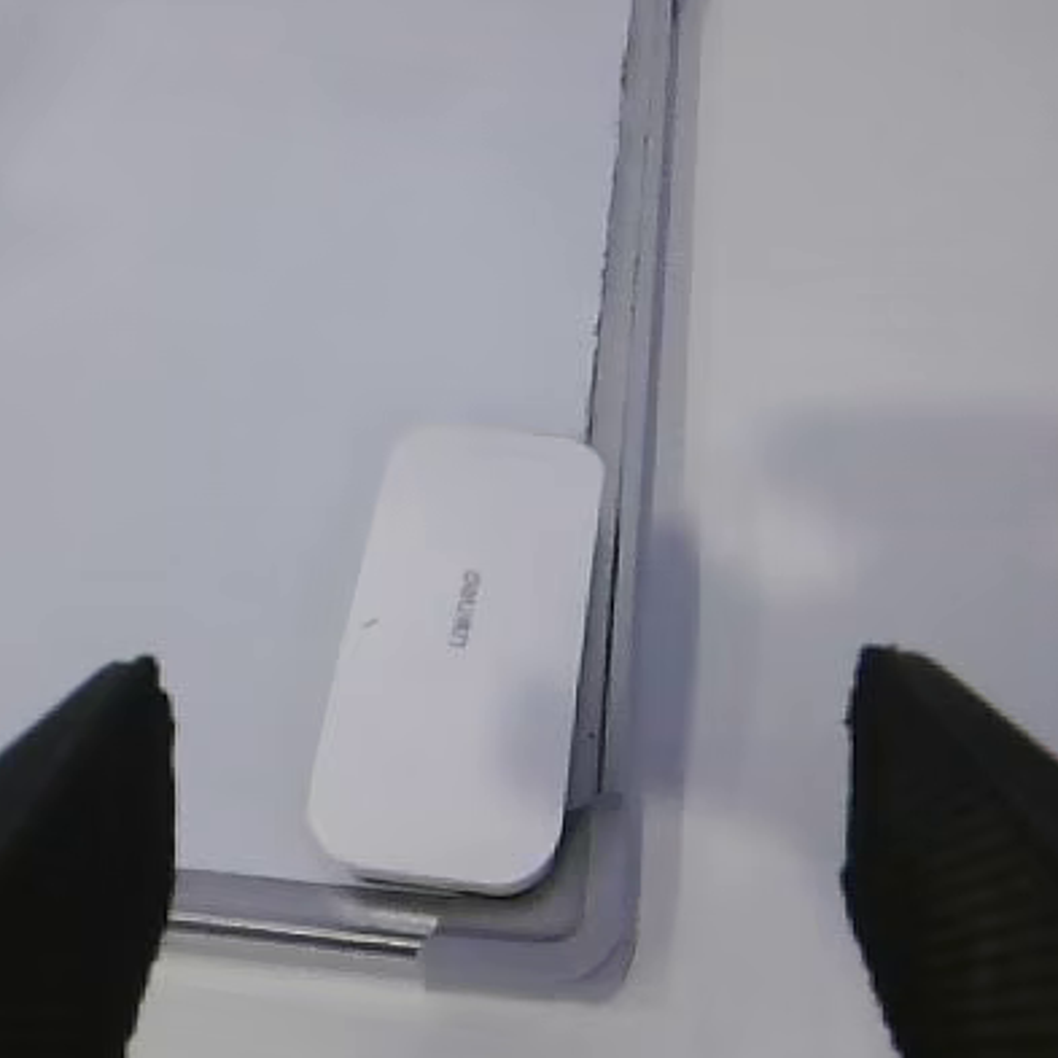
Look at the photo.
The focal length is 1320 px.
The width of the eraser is 6.1 centimetres.
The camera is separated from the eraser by 33.2 centimetres.
